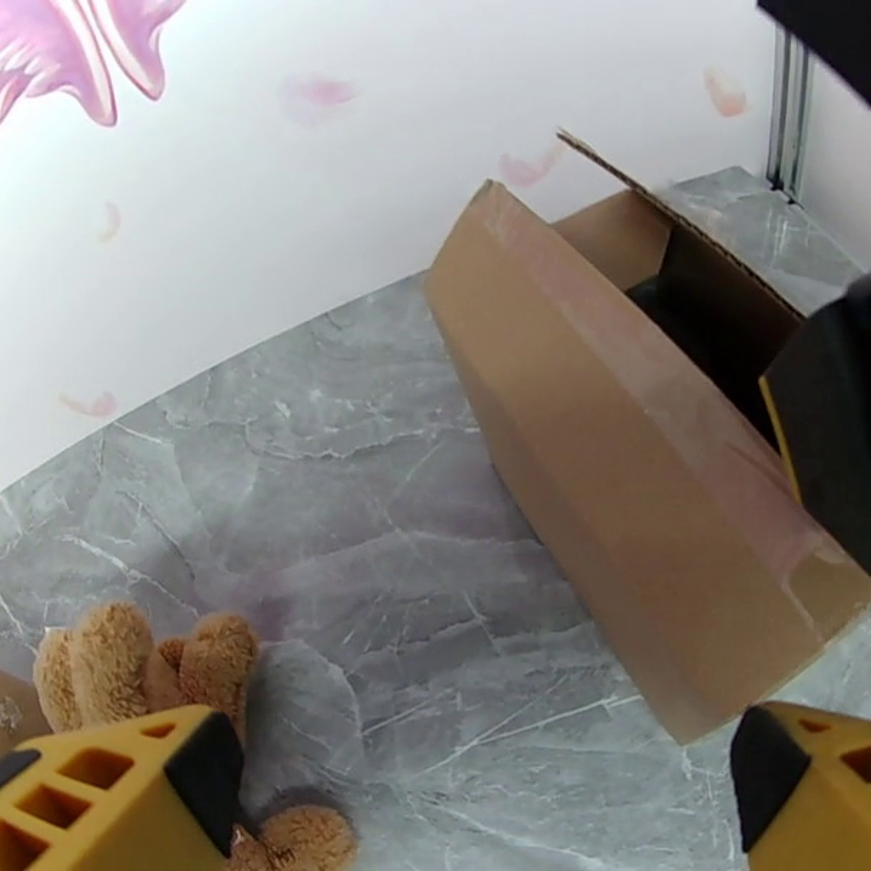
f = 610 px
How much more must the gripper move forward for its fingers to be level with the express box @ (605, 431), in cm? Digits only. 12.5
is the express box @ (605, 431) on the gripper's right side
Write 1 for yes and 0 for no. 1
